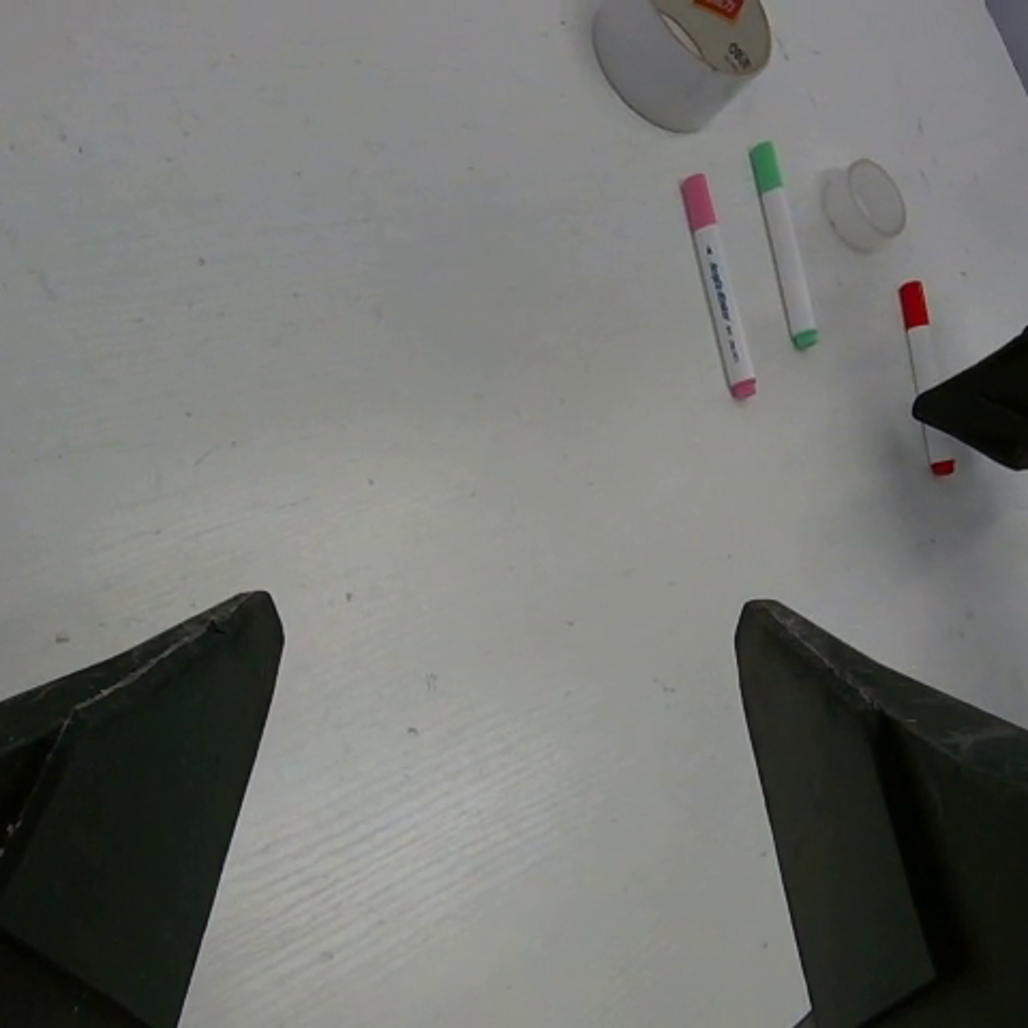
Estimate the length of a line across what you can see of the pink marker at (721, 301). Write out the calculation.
True size ≈ 12.3 cm
Edges: (691, 177), (746, 400)
Apparent size = √((746 - 691)² + (400 - 177)²) = 230 px
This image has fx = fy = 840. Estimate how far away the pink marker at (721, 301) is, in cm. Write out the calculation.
Distance = focal length × true size / apparent size = 840 × 12.3 / 230 = 44.9 cm
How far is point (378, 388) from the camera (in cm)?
33.7
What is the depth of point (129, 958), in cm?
9.9
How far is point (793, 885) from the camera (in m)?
0.118
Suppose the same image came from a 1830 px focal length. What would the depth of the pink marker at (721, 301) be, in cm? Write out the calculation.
Distance = focal length × true size / apparent size = 1830 × 12.3 / 230 = 97.9 cm
